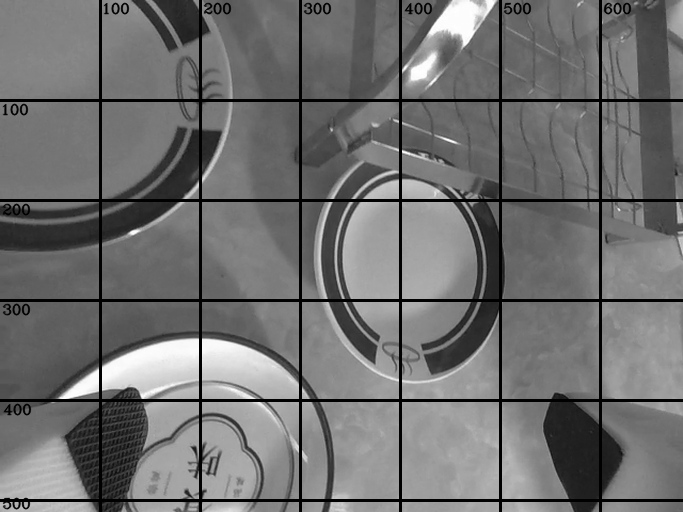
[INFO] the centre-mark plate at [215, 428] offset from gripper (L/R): Left by 7.9 centimetres
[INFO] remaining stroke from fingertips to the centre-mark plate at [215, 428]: 9.9 centimetres
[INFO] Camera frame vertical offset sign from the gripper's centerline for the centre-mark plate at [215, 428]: Down
